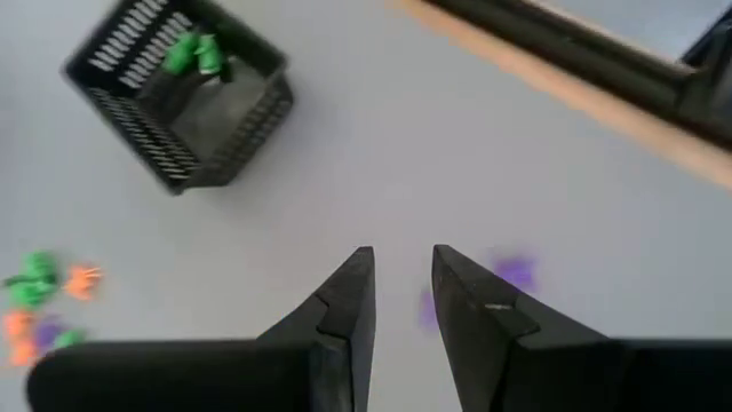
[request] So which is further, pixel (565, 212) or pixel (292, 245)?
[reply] pixel (292, 245)
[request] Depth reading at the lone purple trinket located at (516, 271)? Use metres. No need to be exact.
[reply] around 0.22 meters
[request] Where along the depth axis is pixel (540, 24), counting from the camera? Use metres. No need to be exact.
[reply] around 0.24 meters
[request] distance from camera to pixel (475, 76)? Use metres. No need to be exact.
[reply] around 0.25 meters
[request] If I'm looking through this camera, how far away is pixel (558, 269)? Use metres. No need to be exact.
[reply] around 0.21 meters
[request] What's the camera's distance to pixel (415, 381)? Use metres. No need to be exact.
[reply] around 0.22 meters
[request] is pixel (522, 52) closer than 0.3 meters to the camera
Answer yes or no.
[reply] yes
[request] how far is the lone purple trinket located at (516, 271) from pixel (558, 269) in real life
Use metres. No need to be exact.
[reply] around 0.02 meters
